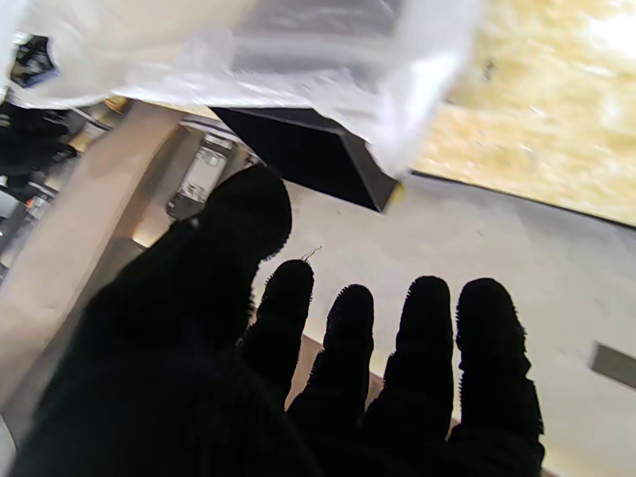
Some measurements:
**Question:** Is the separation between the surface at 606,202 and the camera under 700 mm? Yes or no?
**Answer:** Yes

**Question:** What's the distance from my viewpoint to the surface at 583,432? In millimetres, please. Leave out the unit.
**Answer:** 443

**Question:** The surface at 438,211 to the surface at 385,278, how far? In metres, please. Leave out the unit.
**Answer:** 0.139

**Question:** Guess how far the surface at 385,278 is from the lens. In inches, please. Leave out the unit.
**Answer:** 22.5

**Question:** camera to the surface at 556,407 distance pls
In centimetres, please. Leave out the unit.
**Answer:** 45.8

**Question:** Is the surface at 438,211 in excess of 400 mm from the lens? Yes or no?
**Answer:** Yes

